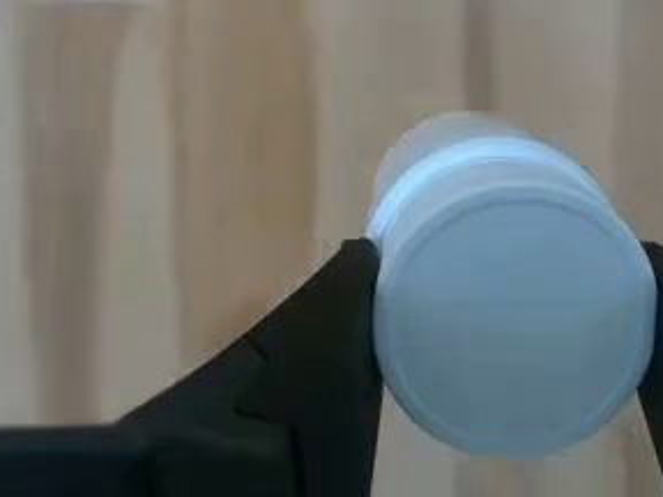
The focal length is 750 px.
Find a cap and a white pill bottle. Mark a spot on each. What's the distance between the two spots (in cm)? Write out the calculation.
Cap: at (385, 327), depth ≈ 9.1 cm
White pill bottle: at (516, 309), depth ≈ 9.1 cm
Offset in the image plane ≈ 1.6 cm
Depth offset = 9.1 - 9.1 = 0.0 cm
Distance = √(offset in the image plane² + depth offset²) = √(1.6² + 0.0²) = 1.6 cm
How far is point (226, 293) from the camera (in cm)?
23.3
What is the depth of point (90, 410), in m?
0.237
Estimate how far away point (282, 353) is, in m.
0.071
